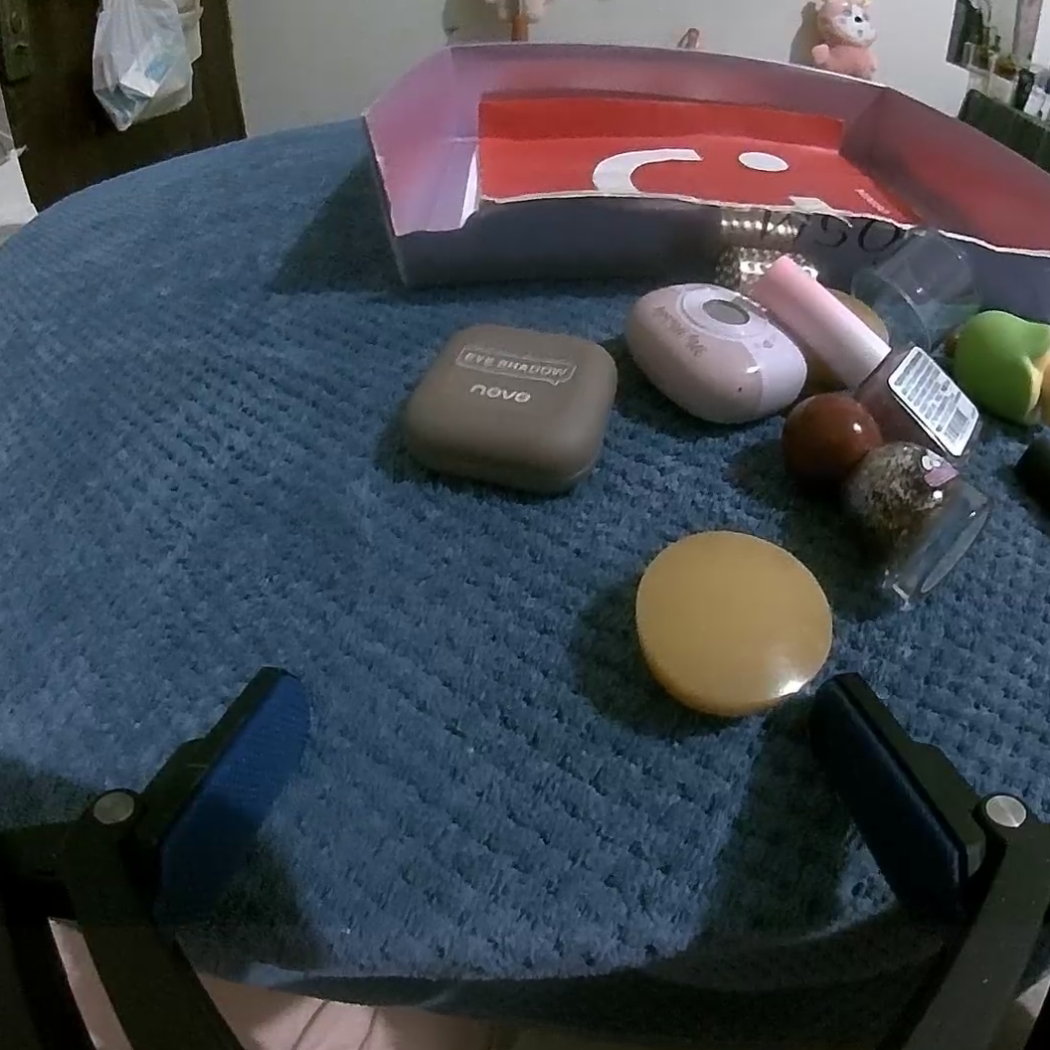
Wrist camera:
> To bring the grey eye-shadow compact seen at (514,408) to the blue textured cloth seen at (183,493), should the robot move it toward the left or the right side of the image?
left
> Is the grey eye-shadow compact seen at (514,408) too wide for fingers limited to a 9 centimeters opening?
no
